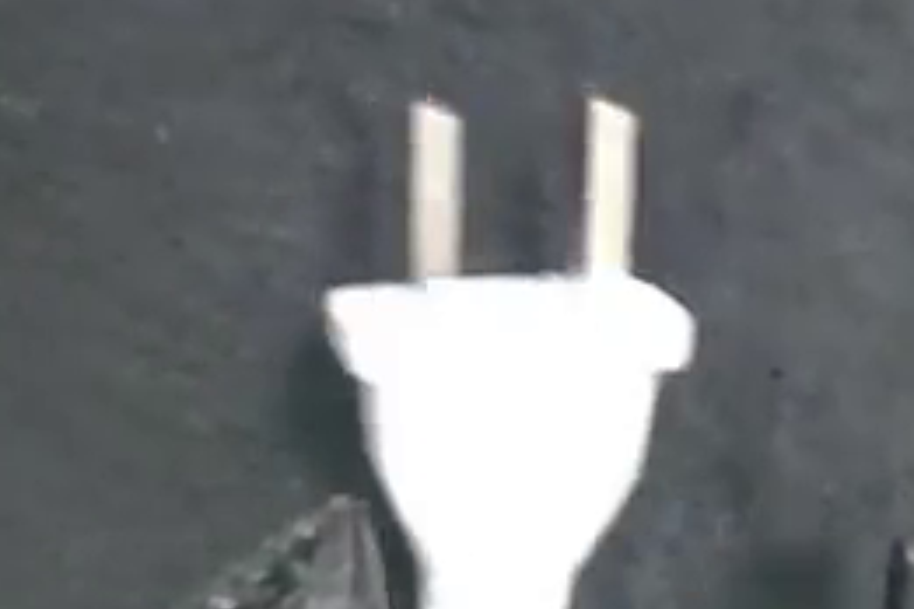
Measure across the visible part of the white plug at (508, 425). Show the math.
Real span ≈ 2.2 cm
Endpoints: (374, 457), (657, 391)
Apparent span = √((657 - 374)² + (457 - 391)²) = 291 px
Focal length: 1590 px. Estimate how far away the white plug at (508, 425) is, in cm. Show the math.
Depth = focal length · real span / apparent span = 1590 · 2.2 / 291 = 12.0 cm
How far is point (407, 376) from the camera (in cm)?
11.5
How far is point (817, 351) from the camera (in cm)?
13.0
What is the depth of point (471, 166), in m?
0.123
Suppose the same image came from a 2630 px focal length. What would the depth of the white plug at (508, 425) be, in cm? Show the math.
Depth = focal length · real span / apparent span = 2630 · 2.2 / 291 = 19.9 cm
